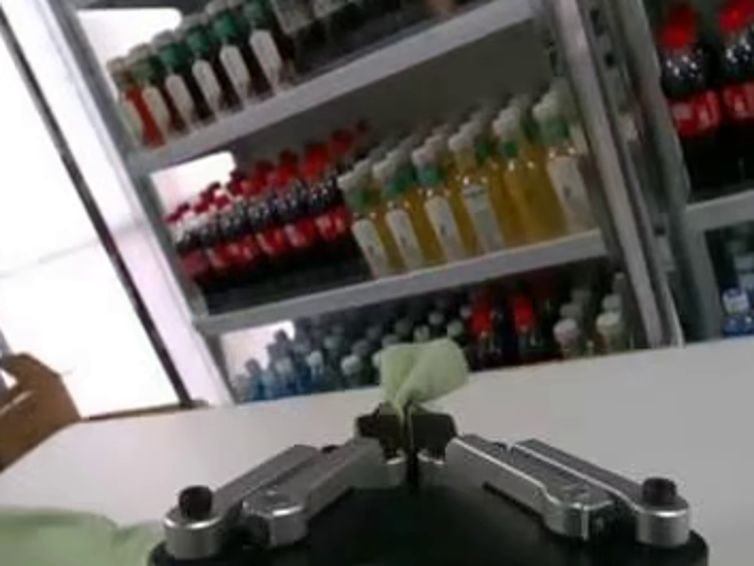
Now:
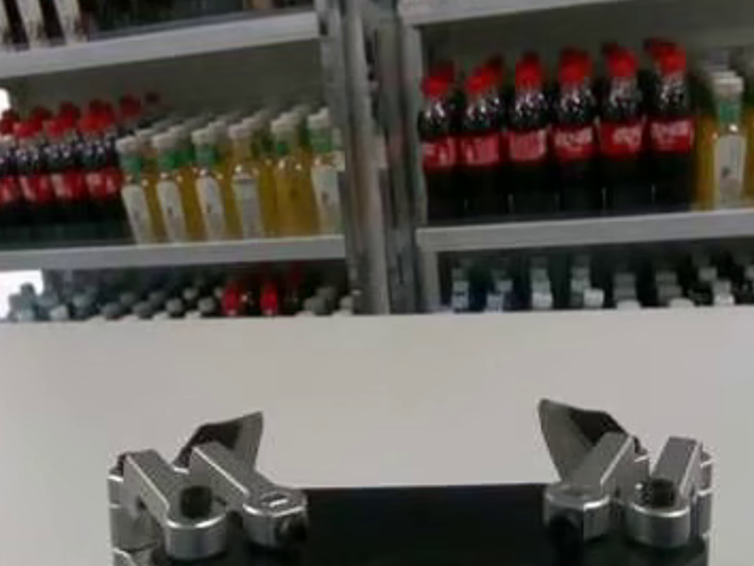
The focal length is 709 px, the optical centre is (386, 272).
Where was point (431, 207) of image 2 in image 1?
[694, 178]
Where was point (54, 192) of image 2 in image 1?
[289, 242]
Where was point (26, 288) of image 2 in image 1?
[280, 336]
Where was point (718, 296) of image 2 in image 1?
out of view
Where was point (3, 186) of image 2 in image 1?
[243, 245]
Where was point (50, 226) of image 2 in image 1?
[291, 276]
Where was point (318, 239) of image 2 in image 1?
[567, 239]
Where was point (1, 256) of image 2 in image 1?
[254, 312]
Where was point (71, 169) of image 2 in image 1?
[300, 217]
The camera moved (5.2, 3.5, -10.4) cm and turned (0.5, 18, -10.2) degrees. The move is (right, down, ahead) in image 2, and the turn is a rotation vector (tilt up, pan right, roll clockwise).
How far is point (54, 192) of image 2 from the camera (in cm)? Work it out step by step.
In image 1: (289, 242)
Lens distortion: small
With the camera's turn undone = (289, 242) rotated by (-0.5, -18, 10.2) degrees = (52, 206)
Shift in y = 206 - 192 = 14 px
Pixels from centre = 206 - 272 = -66 px
Depth = (focal length * move down - pixels from centre * move ahead) / shift = (709 * 3.5 - (-66) * (-10.4)) / 14 = (2481.5 - 686.4) / 14 = 1795.1 / 14 = 128.2 cm
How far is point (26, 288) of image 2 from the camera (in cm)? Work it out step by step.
In image 1: (280, 336)
Lens distortion: small
With the camera's turn undone = (280, 336) rotated by (-0.5, -18, 10.2) degrees = (22, 306)
Shift in y = 306 - 288 = 18 px
Pixels from centre = 306 - 272 = 34 px
Depth = (focal length * move down - pixels from centre * move ahead) / shift = (709 * 3.5 - 34 * (-10.4)) / 18 = (2481.5 - (-353.6)) / 18 = 2835.1 / 18 = 157.5 cm
